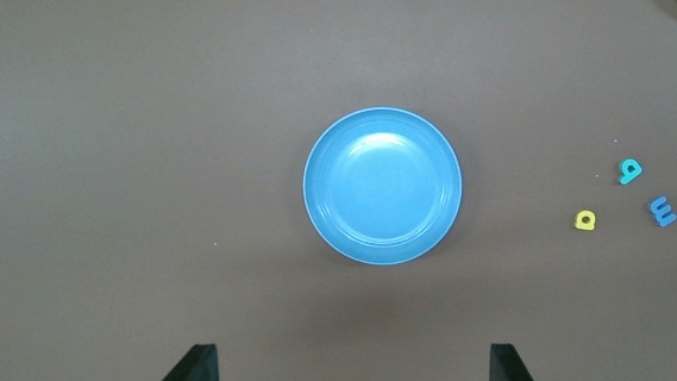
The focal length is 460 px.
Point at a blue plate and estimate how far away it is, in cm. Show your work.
Pixel: (382, 174)
Edge pixels: (303, 185), (461, 185)
Size in the image = 461 - 303 = 158 px
Physical size: about 19.6 cm
Distance = focal length * physical size / size in the image = 460 * 19.6 / 158 = 57.1 cm
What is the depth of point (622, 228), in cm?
60.5
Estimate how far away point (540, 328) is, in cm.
61.6
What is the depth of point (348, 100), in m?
0.589
